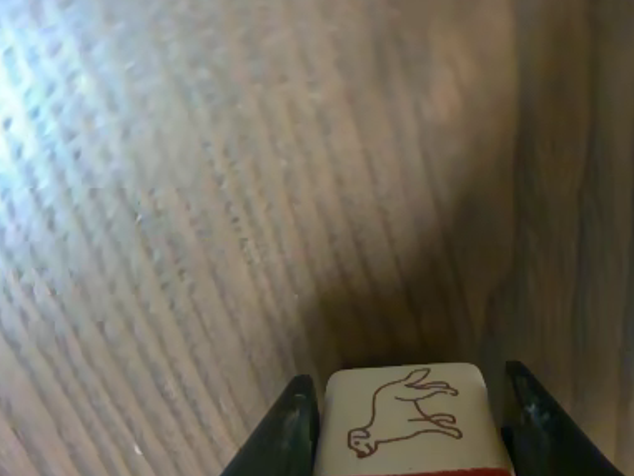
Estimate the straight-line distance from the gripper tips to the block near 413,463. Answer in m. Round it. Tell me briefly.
About 0.02 m straight-line.

